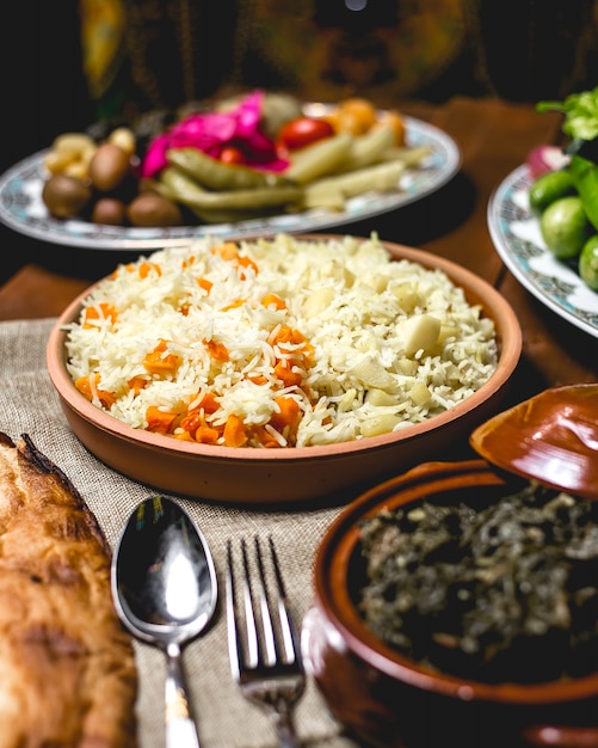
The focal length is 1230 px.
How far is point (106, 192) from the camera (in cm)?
78.0
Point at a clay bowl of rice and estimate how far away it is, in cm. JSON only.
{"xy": [281, 363], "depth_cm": 52.6}
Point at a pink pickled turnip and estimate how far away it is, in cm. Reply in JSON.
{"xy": [219, 138], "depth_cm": 81.5}
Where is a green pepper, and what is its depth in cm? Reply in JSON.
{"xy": [224, 197], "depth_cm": 76.4}
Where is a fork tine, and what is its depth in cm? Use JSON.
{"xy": [232, 617], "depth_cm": 45.7}
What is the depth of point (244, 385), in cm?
52.4
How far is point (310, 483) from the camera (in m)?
0.509
